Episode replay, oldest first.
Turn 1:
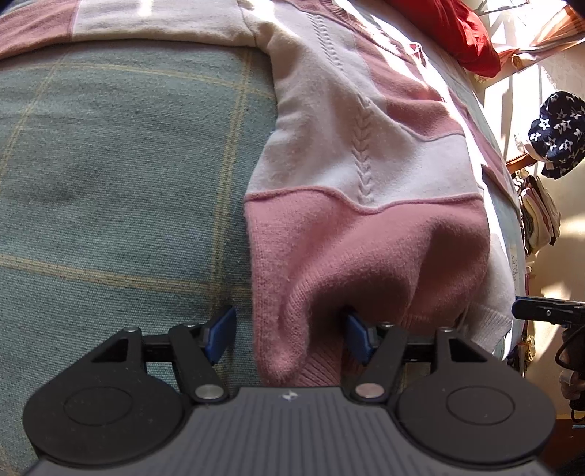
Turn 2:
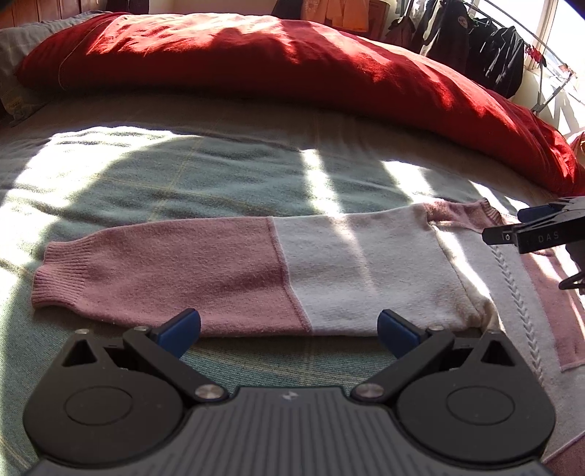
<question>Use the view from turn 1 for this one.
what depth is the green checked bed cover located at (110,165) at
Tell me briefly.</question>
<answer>13.2 centimetres or so.</answer>
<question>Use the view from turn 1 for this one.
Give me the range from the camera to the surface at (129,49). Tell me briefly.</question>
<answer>Depth: 14.6 centimetres.</answer>
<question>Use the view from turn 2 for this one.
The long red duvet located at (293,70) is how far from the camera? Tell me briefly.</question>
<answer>About 40.9 centimetres from the camera.</answer>
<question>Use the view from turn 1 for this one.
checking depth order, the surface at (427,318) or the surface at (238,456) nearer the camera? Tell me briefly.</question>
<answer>Going with the surface at (238,456).</answer>
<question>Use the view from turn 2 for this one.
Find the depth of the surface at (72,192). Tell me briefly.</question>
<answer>It's 24.2 centimetres away.</answer>
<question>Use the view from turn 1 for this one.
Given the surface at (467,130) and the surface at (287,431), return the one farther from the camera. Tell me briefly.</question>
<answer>The surface at (467,130) is farther.</answer>
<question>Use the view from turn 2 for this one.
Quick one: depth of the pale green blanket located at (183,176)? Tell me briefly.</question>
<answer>Approximately 28.5 centimetres.</answer>
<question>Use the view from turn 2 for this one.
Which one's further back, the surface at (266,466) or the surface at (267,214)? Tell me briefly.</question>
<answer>The surface at (267,214) is further away.</answer>
